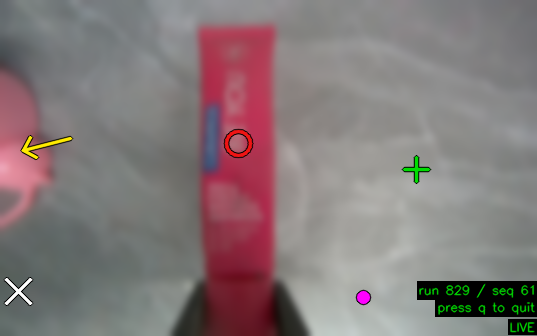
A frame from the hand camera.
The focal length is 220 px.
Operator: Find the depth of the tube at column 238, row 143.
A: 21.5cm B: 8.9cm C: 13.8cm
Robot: B
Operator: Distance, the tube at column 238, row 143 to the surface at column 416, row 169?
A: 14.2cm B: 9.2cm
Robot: A
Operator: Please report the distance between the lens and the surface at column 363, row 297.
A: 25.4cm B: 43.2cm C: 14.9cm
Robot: C
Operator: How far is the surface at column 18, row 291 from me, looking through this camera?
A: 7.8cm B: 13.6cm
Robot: B
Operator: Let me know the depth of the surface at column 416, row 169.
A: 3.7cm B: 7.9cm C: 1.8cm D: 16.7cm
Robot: D
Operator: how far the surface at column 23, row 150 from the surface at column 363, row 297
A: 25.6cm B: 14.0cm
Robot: A
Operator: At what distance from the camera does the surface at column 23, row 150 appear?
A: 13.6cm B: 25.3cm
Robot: A
